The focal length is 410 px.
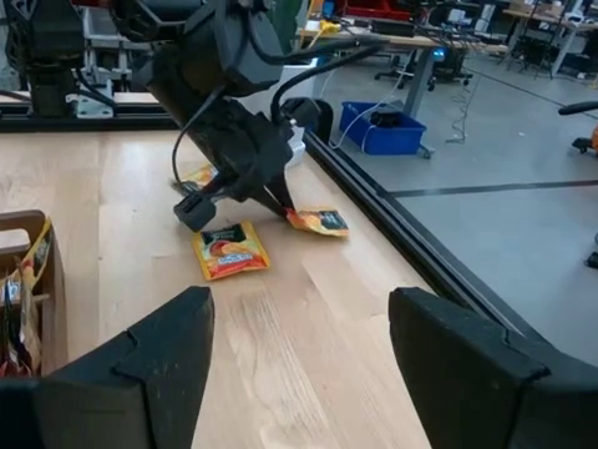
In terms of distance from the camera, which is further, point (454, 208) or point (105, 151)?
point (454, 208)

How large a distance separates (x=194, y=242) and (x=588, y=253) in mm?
2394

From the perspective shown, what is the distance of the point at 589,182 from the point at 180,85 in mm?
3436

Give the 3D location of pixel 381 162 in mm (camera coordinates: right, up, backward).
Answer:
(551, 415, -2768)

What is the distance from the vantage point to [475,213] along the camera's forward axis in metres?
2.359

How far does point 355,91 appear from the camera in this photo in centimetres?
371.6

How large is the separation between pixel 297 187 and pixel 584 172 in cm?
339.3

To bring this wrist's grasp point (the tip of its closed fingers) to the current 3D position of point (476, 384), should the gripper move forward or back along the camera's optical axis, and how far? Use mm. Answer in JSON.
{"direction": "back", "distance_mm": 38}

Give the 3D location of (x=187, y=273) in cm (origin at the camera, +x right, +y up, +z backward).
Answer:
(-10.2, -4.5, -35.6)

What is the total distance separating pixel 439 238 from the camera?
207.1 centimetres

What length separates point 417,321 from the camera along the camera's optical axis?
90mm

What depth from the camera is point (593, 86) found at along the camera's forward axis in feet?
17.662

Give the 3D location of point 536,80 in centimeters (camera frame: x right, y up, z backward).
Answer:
(311.7, 190.0, -556.0)

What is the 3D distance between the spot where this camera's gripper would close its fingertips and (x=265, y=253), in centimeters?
27.9

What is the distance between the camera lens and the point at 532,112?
4.371 m

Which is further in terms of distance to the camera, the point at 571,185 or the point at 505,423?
the point at 571,185

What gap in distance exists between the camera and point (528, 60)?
18.712 feet

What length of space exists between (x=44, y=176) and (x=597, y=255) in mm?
2468

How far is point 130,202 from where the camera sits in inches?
17.14

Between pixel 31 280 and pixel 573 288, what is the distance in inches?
86.08

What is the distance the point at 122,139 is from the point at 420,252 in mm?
435

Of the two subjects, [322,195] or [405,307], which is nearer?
[405,307]

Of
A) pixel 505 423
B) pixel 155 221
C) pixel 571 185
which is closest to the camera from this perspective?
pixel 505 423

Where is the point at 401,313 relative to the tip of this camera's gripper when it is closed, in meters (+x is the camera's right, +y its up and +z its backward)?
(0.024, -0.002, 0.011)

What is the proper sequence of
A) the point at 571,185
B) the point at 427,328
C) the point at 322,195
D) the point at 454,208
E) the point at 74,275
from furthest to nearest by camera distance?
the point at 571,185
the point at 454,208
the point at 322,195
the point at 74,275
the point at 427,328

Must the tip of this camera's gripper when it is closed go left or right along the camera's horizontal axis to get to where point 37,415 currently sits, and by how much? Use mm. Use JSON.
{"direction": "left", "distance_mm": 23}

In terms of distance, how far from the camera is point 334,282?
1.249 feet
